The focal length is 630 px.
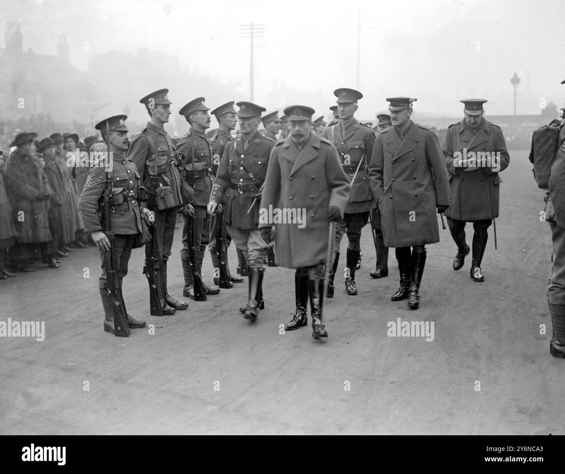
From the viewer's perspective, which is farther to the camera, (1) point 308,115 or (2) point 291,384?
(1) point 308,115

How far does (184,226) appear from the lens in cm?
813

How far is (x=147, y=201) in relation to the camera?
23.7 feet

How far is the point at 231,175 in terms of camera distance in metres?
7.36

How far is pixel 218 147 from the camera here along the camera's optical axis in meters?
8.81

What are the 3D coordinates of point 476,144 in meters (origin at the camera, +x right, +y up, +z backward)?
(2.62, 1.25, -8.59)

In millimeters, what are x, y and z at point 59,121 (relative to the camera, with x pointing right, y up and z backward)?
(-7103, 3694, -20250)

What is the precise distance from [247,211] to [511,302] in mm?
3243

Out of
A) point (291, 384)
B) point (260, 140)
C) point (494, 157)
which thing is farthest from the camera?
point (494, 157)

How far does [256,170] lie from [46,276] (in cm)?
426

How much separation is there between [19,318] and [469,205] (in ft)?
19.1

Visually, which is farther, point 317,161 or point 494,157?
point 494,157

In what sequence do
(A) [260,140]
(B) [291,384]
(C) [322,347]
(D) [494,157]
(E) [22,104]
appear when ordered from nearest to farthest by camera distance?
(B) [291,384] < (C) [322,347] < (A) [260,140] < (D) [494,157] < (E) [22,104]

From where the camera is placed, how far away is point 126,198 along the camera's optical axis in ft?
21.1

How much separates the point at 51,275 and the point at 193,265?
304 centimetres

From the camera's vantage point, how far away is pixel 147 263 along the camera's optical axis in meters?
7.07

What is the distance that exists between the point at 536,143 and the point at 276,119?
6.17 metres

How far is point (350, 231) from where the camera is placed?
827 cm

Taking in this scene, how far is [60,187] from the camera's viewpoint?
38.6 ft

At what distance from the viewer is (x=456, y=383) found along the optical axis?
16.1 ft

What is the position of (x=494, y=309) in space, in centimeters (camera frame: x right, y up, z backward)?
(238, -81, -713)

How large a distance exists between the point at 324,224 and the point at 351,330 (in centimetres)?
113
